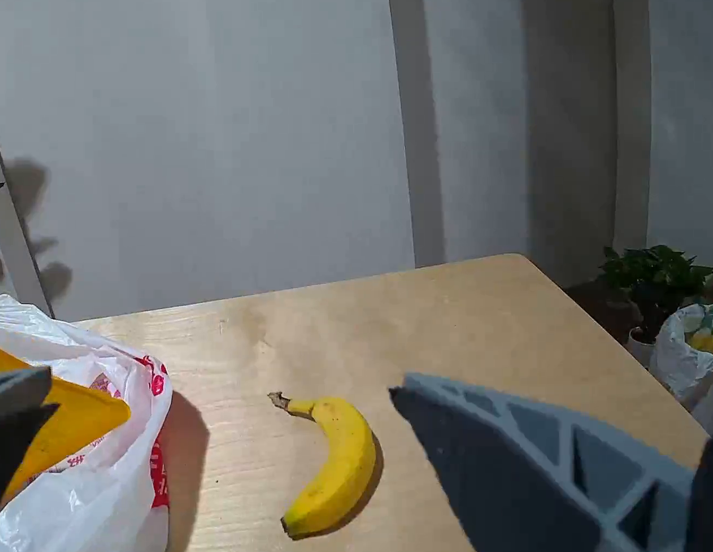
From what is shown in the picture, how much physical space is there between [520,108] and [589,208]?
473 millimetres

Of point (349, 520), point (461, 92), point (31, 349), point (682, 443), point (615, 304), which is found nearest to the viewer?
point (349, 520)

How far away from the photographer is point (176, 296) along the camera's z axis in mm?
1836

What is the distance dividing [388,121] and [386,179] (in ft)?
0.574

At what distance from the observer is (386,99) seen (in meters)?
1.530

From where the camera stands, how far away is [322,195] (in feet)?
5.289

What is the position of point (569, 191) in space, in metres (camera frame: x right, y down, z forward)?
(0.762, -0.292, 1.986)

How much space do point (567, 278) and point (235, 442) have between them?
6.295 ft

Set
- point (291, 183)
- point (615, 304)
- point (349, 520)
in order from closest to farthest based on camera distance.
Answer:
point (349, 520) → point (291, 183) → point (615, 304)

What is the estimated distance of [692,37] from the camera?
161.8 cm

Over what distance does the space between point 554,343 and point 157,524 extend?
0.384 m

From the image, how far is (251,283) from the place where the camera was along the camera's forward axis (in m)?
1.860

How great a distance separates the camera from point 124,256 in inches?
68.59

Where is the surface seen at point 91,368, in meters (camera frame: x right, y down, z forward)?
(-0.241, 0.091, 0.463)

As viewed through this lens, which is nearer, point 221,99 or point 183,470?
point 183,470

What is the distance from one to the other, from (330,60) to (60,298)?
126.4 cm

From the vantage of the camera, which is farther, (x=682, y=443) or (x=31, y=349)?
(x=31, y=349)

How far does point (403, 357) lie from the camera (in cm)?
53.5

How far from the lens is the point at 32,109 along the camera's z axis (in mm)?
1481

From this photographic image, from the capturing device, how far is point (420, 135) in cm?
179.1

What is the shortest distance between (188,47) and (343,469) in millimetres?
1490

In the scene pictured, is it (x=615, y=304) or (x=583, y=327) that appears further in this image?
(x=615, y=304)

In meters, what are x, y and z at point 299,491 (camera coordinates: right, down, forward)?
(-0.038, 0.160, 0.397)
